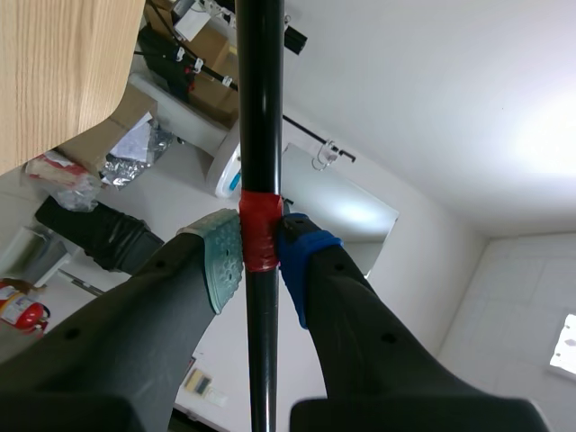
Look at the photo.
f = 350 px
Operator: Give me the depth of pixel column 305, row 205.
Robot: About 255 cm
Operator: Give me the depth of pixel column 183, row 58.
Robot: About 167 cm
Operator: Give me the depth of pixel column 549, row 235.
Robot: About 221 cm
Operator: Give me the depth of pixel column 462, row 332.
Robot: About 239 cm
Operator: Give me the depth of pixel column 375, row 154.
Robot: About 237 cm
